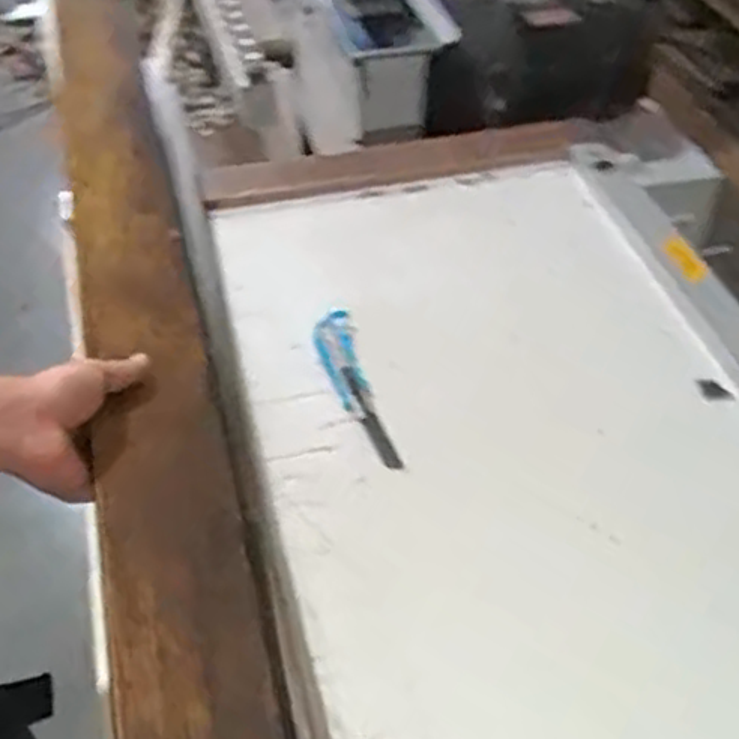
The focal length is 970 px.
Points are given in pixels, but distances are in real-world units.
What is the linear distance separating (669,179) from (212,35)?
2.683 ft

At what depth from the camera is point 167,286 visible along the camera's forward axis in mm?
843

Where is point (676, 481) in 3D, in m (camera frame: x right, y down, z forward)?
(0.290, 0.106, 0.917)

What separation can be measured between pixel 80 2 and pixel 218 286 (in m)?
0.412

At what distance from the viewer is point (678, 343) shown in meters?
1.040

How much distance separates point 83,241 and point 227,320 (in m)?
0.228

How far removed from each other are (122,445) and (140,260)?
21.9 cm

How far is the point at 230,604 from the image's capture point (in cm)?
63.5

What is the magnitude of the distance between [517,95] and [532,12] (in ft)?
0.469

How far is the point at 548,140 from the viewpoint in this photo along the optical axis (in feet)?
4.232

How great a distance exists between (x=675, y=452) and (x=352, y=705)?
0.429 meters

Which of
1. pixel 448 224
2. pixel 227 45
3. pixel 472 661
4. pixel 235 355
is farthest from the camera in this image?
pixel 227 45

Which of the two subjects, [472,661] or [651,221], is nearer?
[472,661]

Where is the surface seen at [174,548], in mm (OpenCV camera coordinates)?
(-130, 120, 645)

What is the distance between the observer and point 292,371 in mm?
997

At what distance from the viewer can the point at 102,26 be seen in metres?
1.162

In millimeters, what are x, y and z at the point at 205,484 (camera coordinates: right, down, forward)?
(-120, 84, 706)

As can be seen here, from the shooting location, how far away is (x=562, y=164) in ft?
4.075

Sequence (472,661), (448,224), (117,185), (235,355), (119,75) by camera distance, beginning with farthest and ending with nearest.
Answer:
(448,224), (119,75), (235,355), (117,185), (472,661)

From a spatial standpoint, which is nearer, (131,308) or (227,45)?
(131,308)

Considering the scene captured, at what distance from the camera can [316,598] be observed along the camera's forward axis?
0.789 metres

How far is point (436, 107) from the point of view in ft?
4.779

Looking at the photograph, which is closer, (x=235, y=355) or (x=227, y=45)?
(x=235, y=355)
